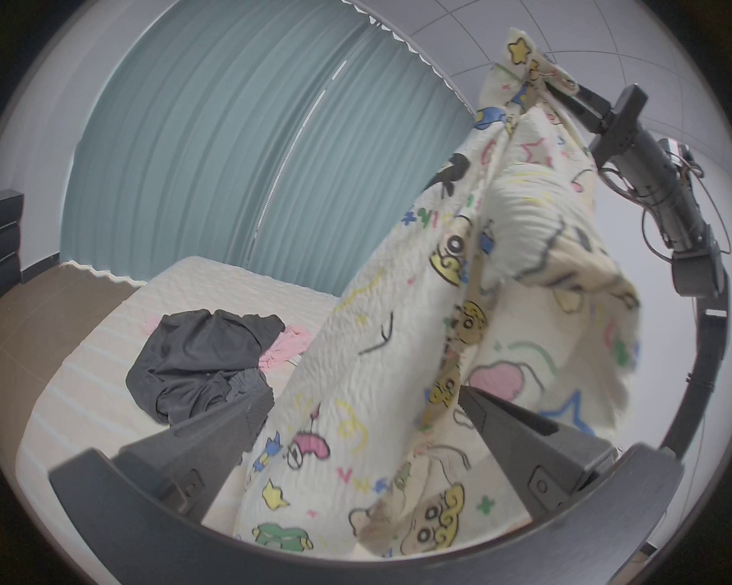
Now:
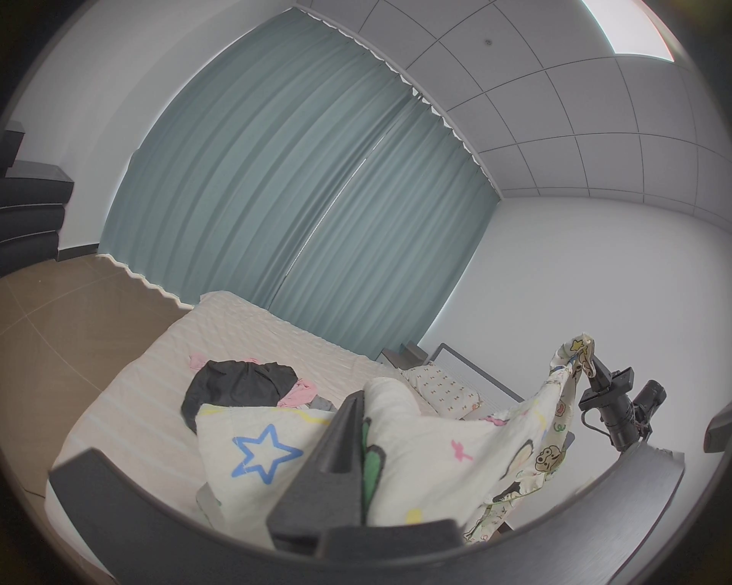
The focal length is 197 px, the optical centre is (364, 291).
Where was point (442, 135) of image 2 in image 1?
[408, 60]
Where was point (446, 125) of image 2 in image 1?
[411, 50]
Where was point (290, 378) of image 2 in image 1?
[274, 325]
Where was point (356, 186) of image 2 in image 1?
[321, 117]
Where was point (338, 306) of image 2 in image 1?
[322, 253]
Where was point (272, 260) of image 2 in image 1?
[239, 214]
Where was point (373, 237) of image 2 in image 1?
[348, 171]
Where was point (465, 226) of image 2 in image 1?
[447, 152]
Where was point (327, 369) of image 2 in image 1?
[322, 316]
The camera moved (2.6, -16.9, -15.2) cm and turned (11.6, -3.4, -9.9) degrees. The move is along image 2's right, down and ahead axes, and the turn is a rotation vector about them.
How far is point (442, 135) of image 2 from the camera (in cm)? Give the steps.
Same point in image 1: (408, 60)
Lens distortion: too large to triangulate
Estimated depth ≈ 165.9 cm
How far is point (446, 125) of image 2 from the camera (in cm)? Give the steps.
Same point in image 1: (411, 50)
Lens distortion: too large to triangulate
Estimated depth ≈ 163.9 cm
